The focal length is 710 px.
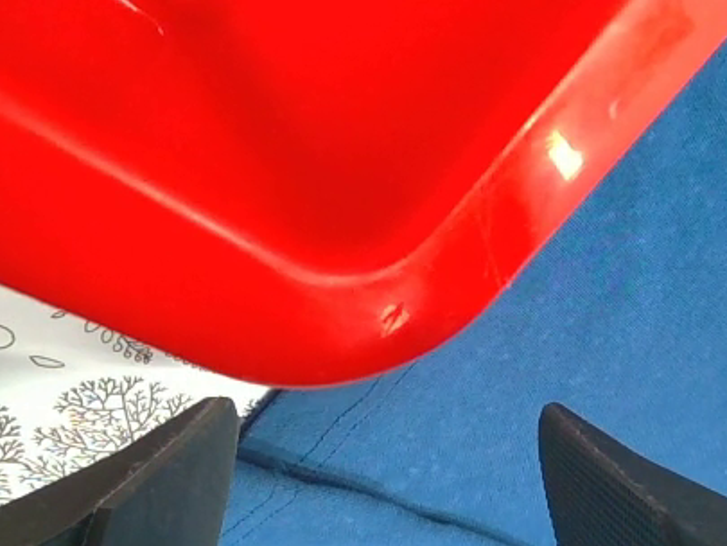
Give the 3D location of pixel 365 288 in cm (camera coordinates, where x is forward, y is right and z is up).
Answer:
(6.3, 0.0, -0.1)

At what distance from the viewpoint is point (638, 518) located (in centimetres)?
8.5

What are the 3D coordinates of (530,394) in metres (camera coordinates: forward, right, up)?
(0.203, 0.049, -0.036)

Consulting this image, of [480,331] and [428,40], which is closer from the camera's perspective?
[428,40]

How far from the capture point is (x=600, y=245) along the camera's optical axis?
181 millimetres

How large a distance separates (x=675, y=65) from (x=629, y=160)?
0.374 feet

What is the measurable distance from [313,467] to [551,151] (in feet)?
0.467

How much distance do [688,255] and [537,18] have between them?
0.503 feet

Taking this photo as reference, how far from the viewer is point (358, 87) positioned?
79mm

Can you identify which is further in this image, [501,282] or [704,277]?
[704,277]

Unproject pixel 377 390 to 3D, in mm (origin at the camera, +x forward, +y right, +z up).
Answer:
(180, 4, -30)

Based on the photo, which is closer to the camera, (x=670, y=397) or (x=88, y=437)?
(x=88, y=437)

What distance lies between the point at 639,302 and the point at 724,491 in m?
0.137

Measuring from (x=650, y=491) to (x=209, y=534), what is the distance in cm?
7.9

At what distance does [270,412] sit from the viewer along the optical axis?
0.562 feet

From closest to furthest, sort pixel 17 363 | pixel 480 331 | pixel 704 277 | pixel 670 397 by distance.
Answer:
pixel 17 363, pixel 480 331, pixel 704 277, pixel 670 397

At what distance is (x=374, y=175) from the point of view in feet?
0.228

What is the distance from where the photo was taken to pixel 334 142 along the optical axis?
0.076 m

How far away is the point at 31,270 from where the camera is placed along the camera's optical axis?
5.2cm

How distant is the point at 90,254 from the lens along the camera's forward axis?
5.3 cm

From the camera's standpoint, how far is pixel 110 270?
54 millimetres

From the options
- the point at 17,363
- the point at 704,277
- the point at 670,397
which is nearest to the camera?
the point at 17,363
